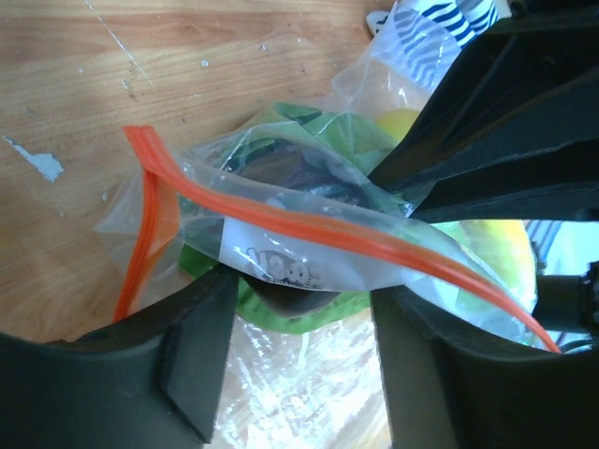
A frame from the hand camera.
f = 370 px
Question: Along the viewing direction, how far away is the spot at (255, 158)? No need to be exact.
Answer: 126 mm

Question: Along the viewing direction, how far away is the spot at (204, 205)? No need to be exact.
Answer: 98 mm

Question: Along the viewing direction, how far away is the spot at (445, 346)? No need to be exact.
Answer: 71 mm

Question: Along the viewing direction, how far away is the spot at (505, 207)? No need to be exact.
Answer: 132 mm

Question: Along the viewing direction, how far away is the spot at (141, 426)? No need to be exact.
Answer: 61 mm

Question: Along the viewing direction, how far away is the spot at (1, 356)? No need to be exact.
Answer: 34 mm

